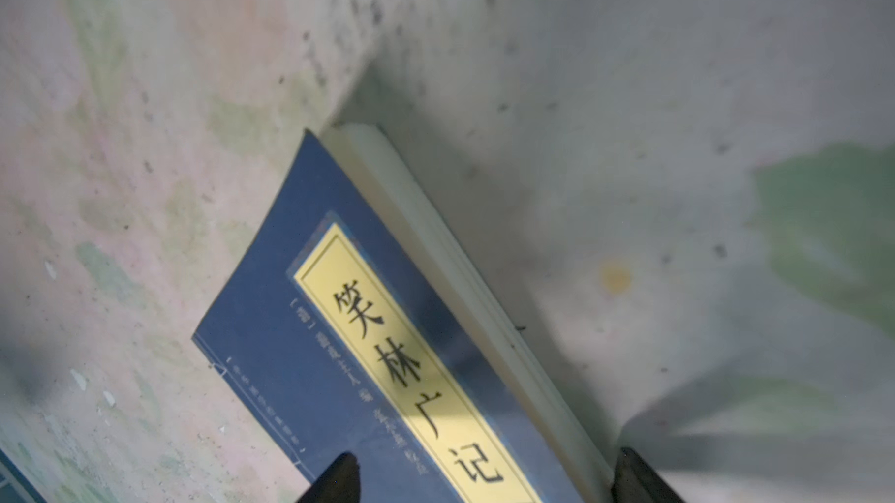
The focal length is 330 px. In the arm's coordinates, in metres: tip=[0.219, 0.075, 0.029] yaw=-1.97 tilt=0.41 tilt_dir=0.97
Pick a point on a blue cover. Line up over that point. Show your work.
Blue cover: pixel (257, 335)
Spot straight below the gripper: (476, 468)
Gap right in the image ≈ -0.080 m
Gap up in the image ≈ 0.023 m
Image right, in the arm's axes = (cos(yaw), sin(yaw)) = (cos(-1.97), sin(-1.97)) = (-0.389, -0.921)
Image up, in the arm's axes = (-sin(yaw), cos(yaw)) = (0.921, -0.389)
Move = gap right × image right + gap up × image up = -0.080 × (-0.389, -0.921) + 0.023 × (0.921, -0.389) = (0.052, 0.065) m
Goal = tip + move = (0.219, 0.075) + (0.052, 0.065) = (0.271, 0.140) m
Length of the move = √(0.052² + 0.065²) = 0.083 m
Lined up before moving (within 0.02 m)? 0.083 ≥ 0.02, so no
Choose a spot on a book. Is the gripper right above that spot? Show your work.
Book: pixel (355, 333)
Spot straight below the gripper: (476, 468)
Gap right in the image ≈ -0.035 m
Gap up in the image ≈ 0.034 m
Image right, in the arm's axes = (cos(yaw), sin(yaw)) = (cos(-1.97), sin(-1.97)) = (-0.389, -0.921)
Image up, in the arm's axes = (-sin(yaw), cos(yaw)) = (0.921, -0.389)
Move = gap right × image right + gap up × image up = -0.035 × (-0.389, -0.921) + 0.034 × (0.921, -0.389) = (0.045, 0.019) m
Goal = tip + move = (0.219, 0.075) + (0.045, 0.019) = (0.264, 0.094) m
Length of the move = √(0.045² + 0.019²) = 0.049 m
Lined up (within 0.02 m)? 0.049 ≥ 0.02, so no
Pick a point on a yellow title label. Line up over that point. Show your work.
Yellow title label: pixel (336, 278)
Spot straight below the gripper: (476, 468)
Gap right in the image ≈ -0.039 m
Gap up in the image ≈ 0.050 m
Image right, in the arm's axes = (cos(yaw), sin(yaw)) = (cos(-1.97), sin(-1.97)) = (-0.389, -0.921)
Image up, in the arm's axes = (-sin(yaw), cos(yaw)) = (0.921, -0.389)
Move = gap right × image right + gap up × image up = -0.039 × (-0.389, -0.921) + 0.050 × (0.921, -0.389) = (0.061, 0.016) m
Goal = tip + move = (0.219, 0.075) + (0.061, 0.016) = (0.280, 0.091) m
Length of the move = √(0.061² + 0.016²) = 0.063 m
Lined up before moving (within 0.02 m)? 0.063 ≥ 0.02, so no
